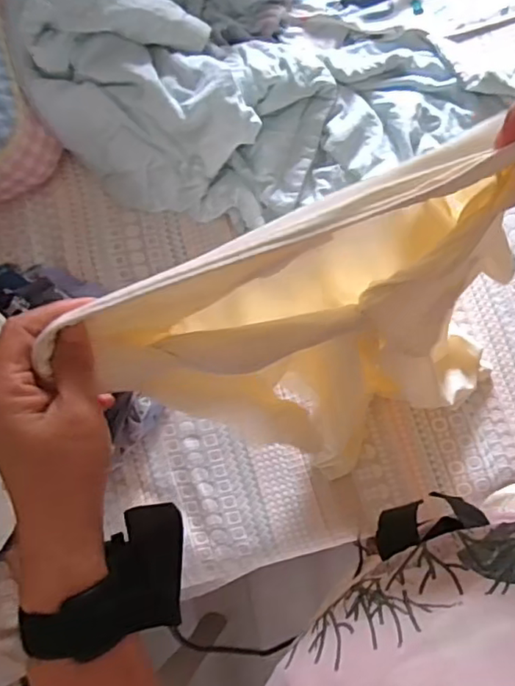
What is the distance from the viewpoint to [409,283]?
1.236 feet

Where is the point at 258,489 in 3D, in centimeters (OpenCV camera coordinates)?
(1.9, 21.8, 84.5)

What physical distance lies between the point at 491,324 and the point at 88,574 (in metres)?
0.650

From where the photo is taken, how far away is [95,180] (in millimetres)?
1021

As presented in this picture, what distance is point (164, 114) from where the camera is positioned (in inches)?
33.81

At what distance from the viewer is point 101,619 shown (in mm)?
327

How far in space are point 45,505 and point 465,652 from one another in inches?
8.53

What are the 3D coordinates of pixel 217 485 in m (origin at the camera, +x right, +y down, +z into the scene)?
(-0.041, 0.214, 0.870)

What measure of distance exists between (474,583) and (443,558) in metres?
0.026

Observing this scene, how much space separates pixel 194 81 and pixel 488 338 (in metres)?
0.565

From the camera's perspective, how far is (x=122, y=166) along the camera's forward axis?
94.2 centimetres

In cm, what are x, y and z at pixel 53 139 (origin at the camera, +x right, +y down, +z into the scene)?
(-28.6, -31.1, 97.7)

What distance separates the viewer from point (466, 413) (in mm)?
774

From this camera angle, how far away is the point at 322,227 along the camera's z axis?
11.62 inches

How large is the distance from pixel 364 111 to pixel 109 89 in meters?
0.364

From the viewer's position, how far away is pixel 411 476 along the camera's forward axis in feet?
2.585

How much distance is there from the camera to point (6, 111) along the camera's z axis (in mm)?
944
